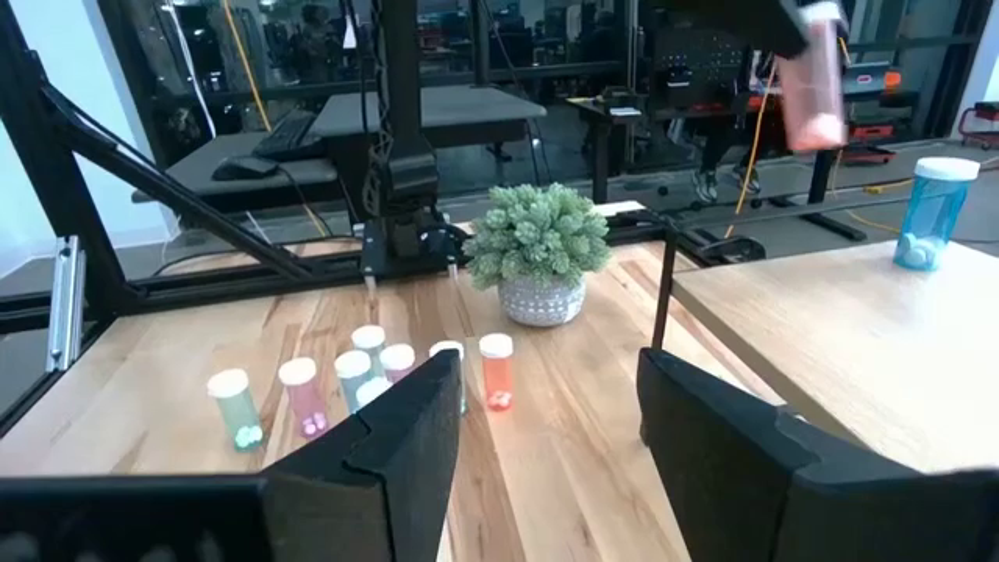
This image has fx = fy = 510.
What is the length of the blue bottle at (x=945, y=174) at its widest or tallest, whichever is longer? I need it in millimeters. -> Roughly 67 mm.
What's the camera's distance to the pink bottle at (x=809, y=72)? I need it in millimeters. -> 271 mm, roughly.
